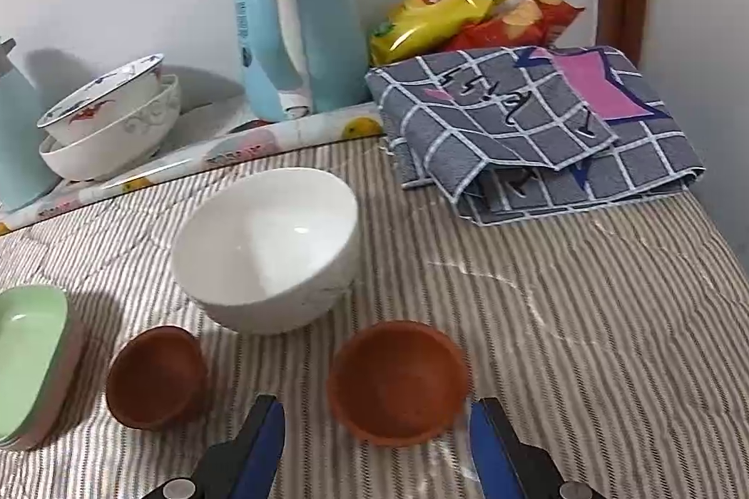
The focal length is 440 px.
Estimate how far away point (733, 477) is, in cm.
17.6
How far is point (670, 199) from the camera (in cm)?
31.9
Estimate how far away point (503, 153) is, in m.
0.293
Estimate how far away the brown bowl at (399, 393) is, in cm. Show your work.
Physical size ≈ 7.4 cm
Edge pixels: (326, 384), (471, 384)
Size in pixels = 471 − 326 = 145 px
Depth = focal length × physical size ÷ size in pixels = 440 × 7.4 ÷ 145 = 22.5 cm
